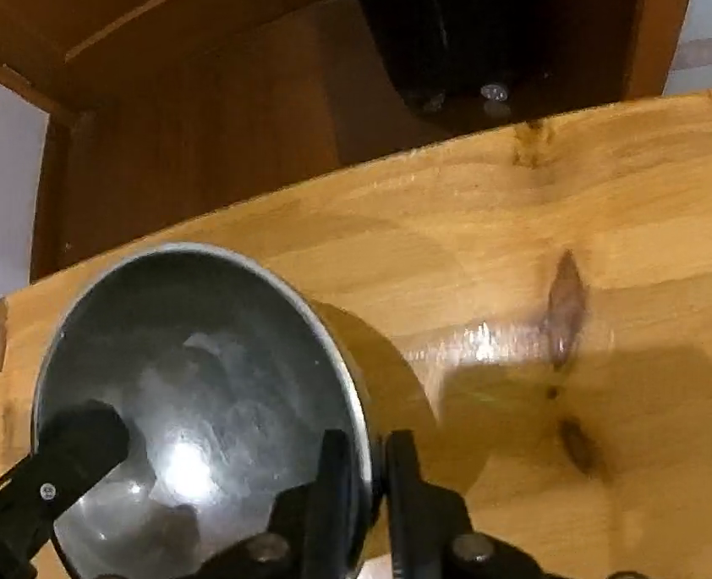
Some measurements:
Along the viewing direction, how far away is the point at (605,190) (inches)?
6.0 inches
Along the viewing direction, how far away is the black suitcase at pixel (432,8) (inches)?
24.7 inches
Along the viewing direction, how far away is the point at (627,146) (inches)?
6.0 inches
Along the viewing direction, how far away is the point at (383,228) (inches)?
6.9 inches
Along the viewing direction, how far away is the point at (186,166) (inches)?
43.2 inches
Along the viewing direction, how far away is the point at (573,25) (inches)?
23.1 inches
